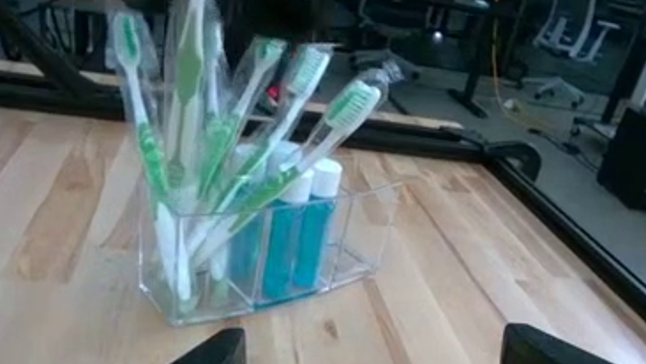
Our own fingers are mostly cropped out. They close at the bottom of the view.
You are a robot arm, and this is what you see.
### If I wanted my jaws lined up with the toothbrushing station at (247, 253), how far would I slide sideways?
a. 6.4 centimeters left b. 6.4 centimeters right
a. 6.4 centimeters left

### Moving forward 40 centimeters along where it's aimed, does the hand stay short of the toothbrushing station at (247, 253)?
a. No b. Yes
a. No

